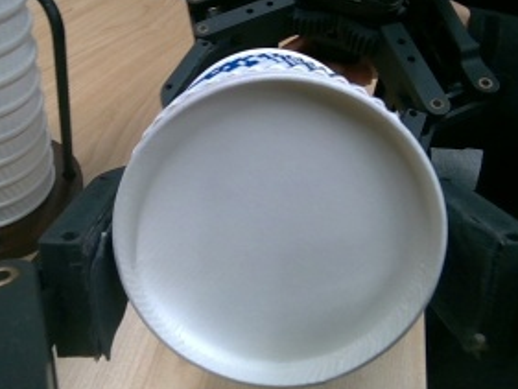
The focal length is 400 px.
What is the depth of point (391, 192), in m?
0.072
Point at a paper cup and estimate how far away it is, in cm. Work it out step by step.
Location: (279, 220)
Edge pixels: (162, 111), (393, 342)
Apparent size = sqrt((393 - 162)^2 + (342 - 111)^2) = 327 px
Physical size ≈ 5.9 cm
Distance from the camera = focal length * physical size / apparent size = 400 * 5.9 / 327 = 7.2 cm
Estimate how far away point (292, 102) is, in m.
0.069
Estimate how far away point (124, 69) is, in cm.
39.6
